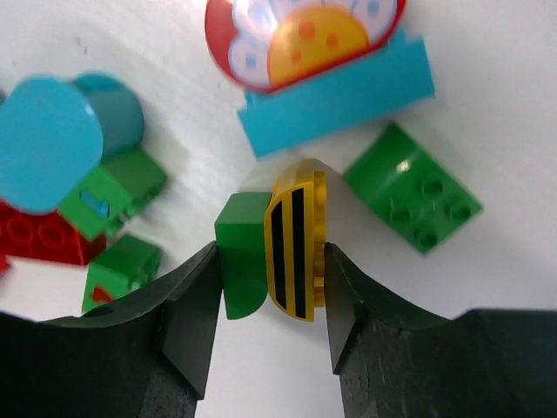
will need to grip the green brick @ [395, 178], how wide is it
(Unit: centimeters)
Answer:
2.9 centimeters.
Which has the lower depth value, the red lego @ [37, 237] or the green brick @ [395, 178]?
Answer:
The green brick.
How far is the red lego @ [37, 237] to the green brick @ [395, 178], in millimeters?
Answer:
165 millimeters.
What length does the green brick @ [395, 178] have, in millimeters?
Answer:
48 millimeters.
